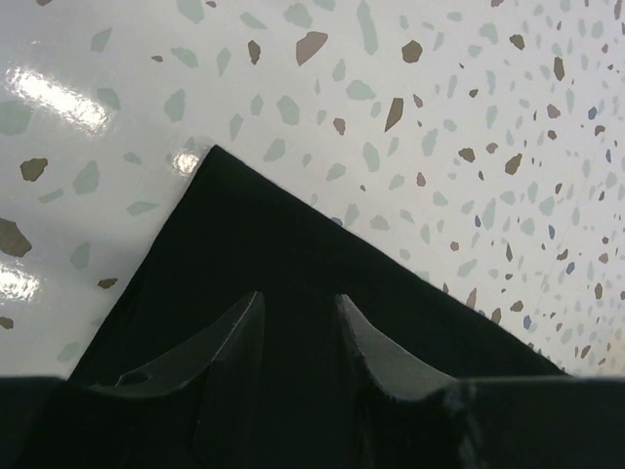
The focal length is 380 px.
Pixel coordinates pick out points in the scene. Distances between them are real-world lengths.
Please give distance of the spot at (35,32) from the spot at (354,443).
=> 20.8 cm
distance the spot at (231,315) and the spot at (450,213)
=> 23.1 cm
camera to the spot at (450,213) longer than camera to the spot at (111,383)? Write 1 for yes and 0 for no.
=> 1
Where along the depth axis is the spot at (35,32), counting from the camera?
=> 16.7 cm
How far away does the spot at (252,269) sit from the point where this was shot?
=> 22.7 cm
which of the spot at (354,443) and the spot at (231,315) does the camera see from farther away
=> the spot at (231,315)
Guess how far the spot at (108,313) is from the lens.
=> 19.5 cm
